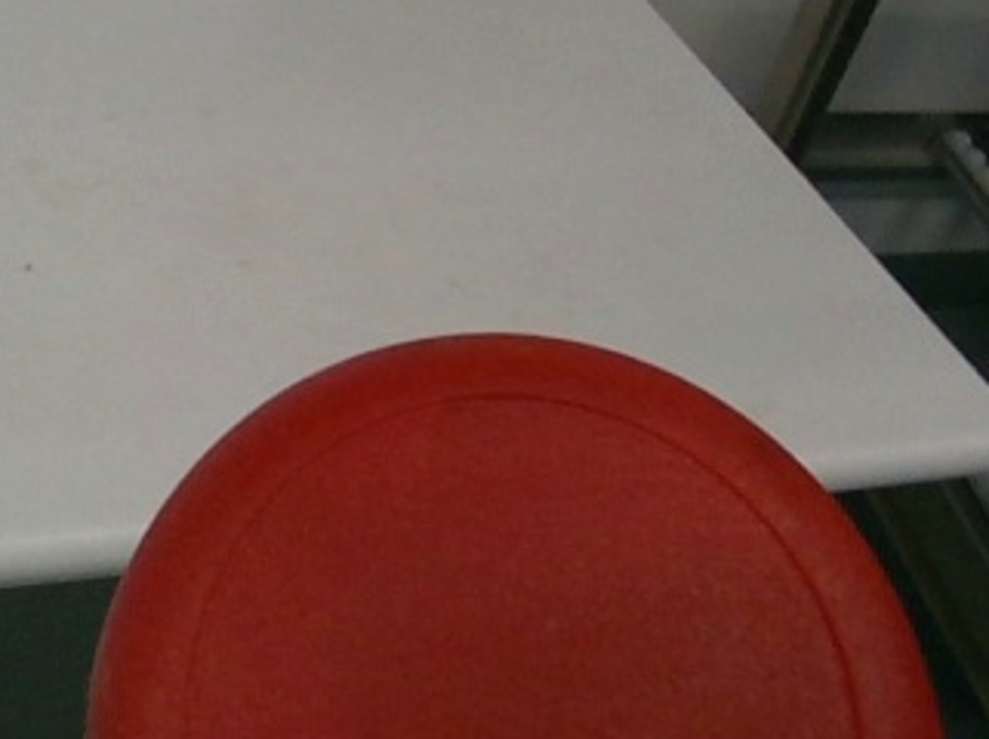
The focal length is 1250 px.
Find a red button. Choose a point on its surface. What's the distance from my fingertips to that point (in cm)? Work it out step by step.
Where the fingertips would meet: at (437, 561), depth ≈ 10.0 cm
Red button: at (516, 669), depth ≈ 6.7 cm
Ahead = object depth − fingertip depth = 6.7 − 10.0 = -3.3 cm
Right of the fingertips ≈ 0.1 cm
Down from the fingertips ≈ -0.1 cm
Total distance = √(ahead² + right² + down²) = √((-3.3)² + 0.1² + (-0.1)²) = 3.3 cm
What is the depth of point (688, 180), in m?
0.73
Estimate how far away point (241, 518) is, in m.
0.07
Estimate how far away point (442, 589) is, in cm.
6.8
